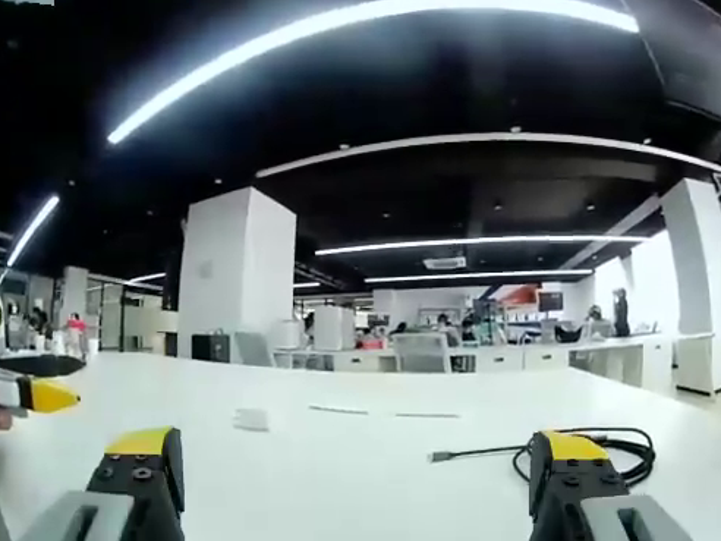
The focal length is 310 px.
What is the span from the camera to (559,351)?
6.914 ft

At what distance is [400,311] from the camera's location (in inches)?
215.31

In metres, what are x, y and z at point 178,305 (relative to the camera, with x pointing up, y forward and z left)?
(-0.399, 3.425, 2.314)

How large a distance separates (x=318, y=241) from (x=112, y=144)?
12.270 feet

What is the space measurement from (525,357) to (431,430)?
216.9cm

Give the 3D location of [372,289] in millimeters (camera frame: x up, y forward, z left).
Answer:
(-337, 5491, -223)

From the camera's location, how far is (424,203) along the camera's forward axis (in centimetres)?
412.2

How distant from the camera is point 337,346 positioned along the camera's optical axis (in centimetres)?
272.8

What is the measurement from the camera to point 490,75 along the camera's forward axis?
1.983 metres

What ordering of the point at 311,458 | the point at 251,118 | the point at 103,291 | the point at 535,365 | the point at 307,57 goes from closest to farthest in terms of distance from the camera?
the point at 311,458
the point at 307,57
the point at 535,365
the point at 251,118
the point at 103,291

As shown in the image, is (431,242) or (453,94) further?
(431,242)

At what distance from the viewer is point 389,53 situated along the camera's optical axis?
1.897 m

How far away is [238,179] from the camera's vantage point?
3.407 m

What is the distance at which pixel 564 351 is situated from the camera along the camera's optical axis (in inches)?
82.67

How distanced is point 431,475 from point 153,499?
0.979ft

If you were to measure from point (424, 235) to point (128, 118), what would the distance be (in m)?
4.516

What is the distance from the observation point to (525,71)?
6.062ft

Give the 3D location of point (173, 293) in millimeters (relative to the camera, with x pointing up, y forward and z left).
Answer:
(-250, 3452, 2396)

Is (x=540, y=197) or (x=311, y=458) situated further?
(x=540, y=197)

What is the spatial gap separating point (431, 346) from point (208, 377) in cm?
164.9

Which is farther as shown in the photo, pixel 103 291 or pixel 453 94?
pixel 103 291

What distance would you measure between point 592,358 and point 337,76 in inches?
130.26

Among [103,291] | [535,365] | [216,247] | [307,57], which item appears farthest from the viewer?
[103,291]
